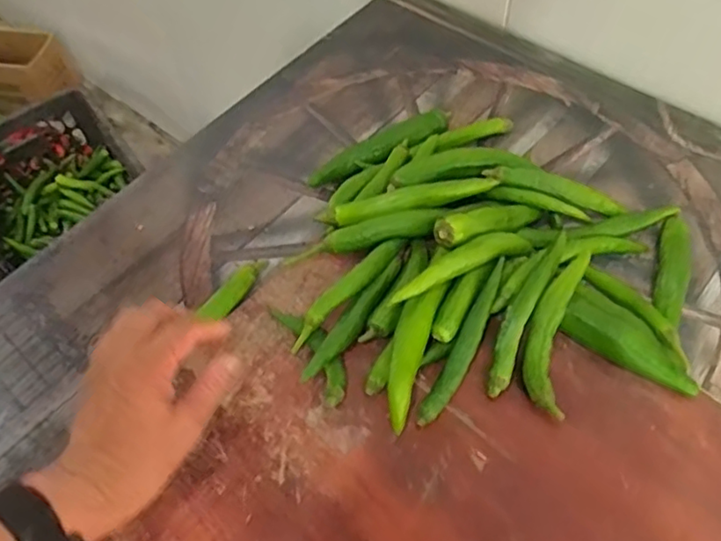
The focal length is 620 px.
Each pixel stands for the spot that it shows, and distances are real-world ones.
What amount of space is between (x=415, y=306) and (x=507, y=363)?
0.256 feet

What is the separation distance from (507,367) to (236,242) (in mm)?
268

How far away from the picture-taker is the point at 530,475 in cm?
42.4

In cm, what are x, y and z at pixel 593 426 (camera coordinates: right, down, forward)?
(16.4, 11.0, 43.8)

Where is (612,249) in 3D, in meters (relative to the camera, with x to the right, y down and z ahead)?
(0.210, -0.017, 0.521)

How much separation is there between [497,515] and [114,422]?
0.25 meters

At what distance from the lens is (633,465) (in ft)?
1.38

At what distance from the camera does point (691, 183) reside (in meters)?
0.57

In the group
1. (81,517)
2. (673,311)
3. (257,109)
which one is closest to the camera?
(81,517)

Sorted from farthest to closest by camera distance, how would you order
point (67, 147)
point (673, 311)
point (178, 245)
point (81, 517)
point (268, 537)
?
1. point (67, 147)
2. point (178, 245)
3. point (673, 311)
4. point (268, 537)
5. point (81, 517)

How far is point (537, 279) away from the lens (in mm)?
464

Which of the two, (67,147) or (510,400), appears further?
(67,147)

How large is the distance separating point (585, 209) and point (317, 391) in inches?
10.82

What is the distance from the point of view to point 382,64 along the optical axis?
2.302ft

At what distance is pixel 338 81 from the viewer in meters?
0.69

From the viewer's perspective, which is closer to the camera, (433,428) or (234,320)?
(433,428)

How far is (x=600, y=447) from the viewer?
430 millimetres

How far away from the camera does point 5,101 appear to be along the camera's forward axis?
2.01 metres

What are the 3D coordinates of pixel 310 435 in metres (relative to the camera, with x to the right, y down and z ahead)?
(-0.036, 0.119, 0.452)

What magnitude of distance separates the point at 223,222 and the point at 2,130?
4.033ft

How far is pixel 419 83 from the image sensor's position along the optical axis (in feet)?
2.22

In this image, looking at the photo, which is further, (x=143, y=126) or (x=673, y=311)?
(x=143, y=126)

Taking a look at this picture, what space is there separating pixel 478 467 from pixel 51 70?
203.6cm
